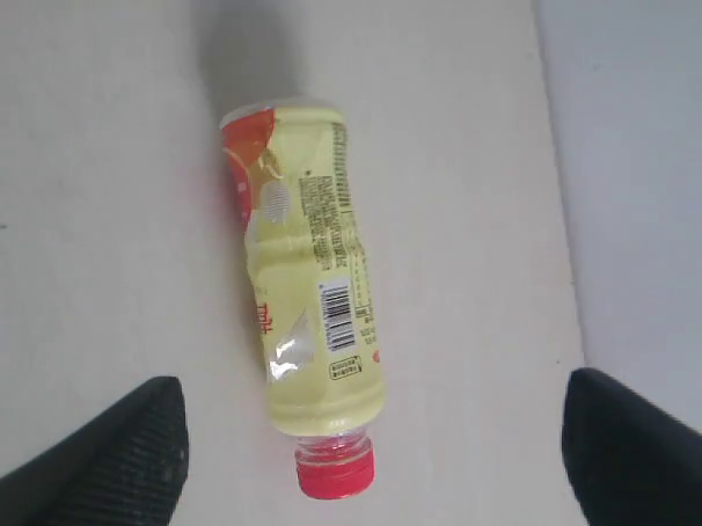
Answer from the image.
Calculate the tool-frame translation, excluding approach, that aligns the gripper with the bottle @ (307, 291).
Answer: Left: 0.029 m, down: 0.037 m.
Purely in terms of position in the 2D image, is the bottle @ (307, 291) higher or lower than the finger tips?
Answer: Higher.
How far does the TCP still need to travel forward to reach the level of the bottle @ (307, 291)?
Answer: 0.147 m.
